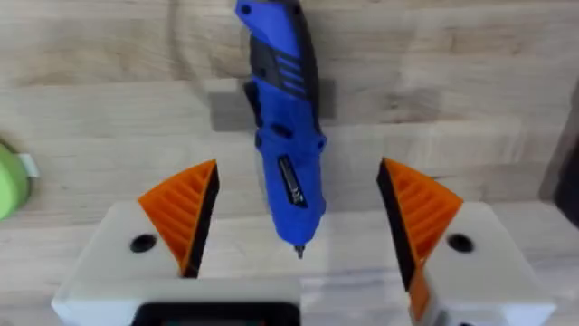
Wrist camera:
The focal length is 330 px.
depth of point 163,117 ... 0.276m
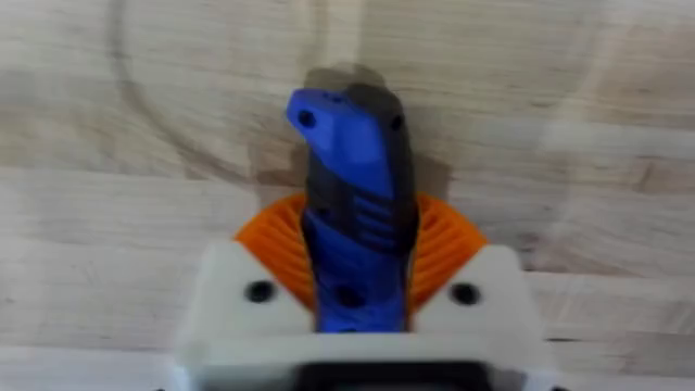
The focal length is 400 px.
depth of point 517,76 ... 0.170m
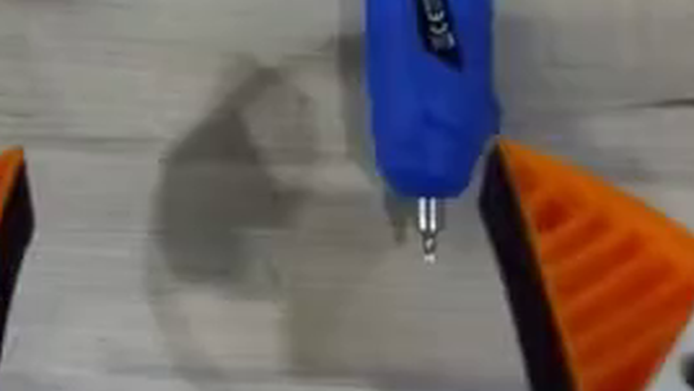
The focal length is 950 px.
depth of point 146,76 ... 0.375m
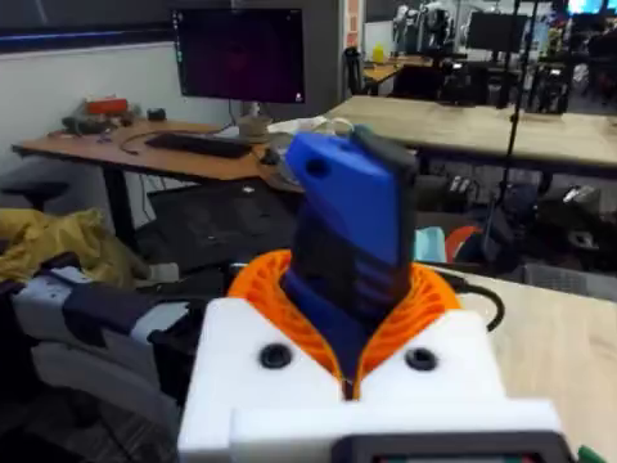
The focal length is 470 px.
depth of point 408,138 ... 2.032m
